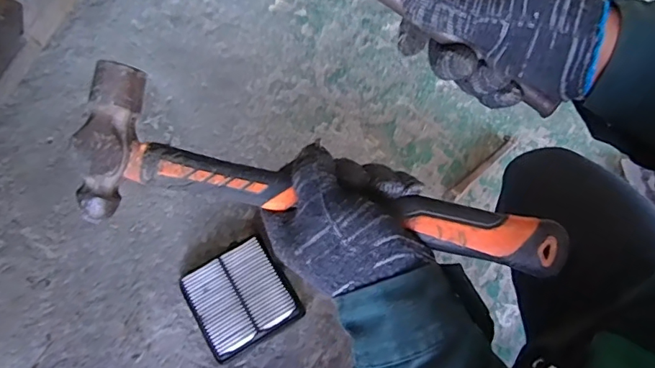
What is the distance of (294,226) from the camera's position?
0.31m

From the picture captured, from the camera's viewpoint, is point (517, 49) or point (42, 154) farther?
point (42, 154)

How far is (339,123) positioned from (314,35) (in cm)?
22.9

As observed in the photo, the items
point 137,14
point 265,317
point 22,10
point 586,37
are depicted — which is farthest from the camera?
point 137,14

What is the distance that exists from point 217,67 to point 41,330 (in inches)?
23.21

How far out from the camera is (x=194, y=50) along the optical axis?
3.460 feet

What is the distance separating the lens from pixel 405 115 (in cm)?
94.9

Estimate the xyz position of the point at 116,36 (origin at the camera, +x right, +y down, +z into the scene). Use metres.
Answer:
(-0.459, -0.321, 1.066)

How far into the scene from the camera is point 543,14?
293mm

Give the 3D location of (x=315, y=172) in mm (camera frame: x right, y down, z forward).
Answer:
(-7, -7, 306)

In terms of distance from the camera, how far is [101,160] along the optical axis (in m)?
0.34

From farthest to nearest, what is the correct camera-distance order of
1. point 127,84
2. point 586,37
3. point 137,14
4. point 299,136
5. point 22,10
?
1. point 137,14
2. point 299,136
3. point 22,10
4. point 127,84
5. point 586,37

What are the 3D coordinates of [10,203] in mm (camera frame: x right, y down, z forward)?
(-597, 37, 924)

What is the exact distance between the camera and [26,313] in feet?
2.76

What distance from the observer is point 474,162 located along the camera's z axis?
90.7cm

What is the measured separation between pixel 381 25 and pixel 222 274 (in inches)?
23.99

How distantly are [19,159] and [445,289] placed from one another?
0.94 metres

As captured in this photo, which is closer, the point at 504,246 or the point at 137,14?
the point at 504,246

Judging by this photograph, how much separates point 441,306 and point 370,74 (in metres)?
0.77

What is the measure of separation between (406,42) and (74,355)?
2.512 feet

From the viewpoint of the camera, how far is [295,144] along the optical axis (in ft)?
3.11

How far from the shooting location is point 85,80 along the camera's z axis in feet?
3.36

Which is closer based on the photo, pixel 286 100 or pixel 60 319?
pixel 60 319
